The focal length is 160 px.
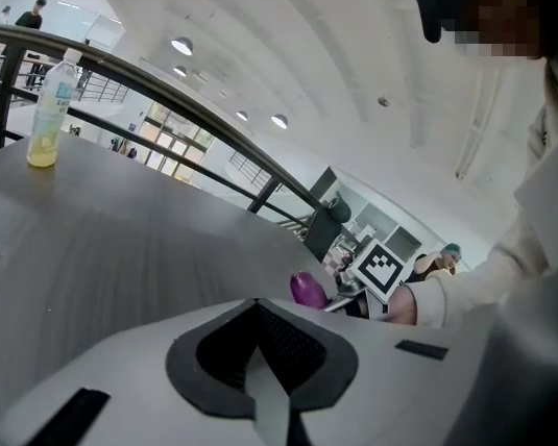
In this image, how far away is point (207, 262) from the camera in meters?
0.27

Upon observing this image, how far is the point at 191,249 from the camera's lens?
269 millimetres

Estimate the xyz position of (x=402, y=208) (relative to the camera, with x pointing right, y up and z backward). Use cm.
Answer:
(246.9, 26.6, -278.8)

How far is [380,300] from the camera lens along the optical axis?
177 mm

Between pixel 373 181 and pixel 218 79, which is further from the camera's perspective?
pixel 218 79

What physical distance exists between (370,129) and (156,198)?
4.66 metres

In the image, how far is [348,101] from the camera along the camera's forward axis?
3098mm

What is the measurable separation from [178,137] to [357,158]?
6.65 meters

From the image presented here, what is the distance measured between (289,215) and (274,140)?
5.55 m

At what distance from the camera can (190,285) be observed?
206mm

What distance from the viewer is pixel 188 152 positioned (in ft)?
19.02

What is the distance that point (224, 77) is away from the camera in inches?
167.57

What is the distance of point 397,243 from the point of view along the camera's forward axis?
3.98 metres

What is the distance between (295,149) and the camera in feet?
16.61

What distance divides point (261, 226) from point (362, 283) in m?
0.52

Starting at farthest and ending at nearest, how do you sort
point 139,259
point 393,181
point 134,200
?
point 393,181, point 134,200, point 139,259

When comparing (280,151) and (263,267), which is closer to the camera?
(263,267)

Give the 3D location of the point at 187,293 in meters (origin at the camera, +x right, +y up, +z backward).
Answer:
(-0.129, -0.104, -0.191)

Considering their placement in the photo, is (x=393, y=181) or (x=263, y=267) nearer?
(x=263, y=267)

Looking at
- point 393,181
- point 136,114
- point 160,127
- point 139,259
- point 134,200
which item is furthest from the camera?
point 160,127

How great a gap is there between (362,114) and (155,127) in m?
7.04

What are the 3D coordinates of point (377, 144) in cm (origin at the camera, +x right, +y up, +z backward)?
(238.0, 183.8, -327.0)

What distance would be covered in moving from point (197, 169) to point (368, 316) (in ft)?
2.44
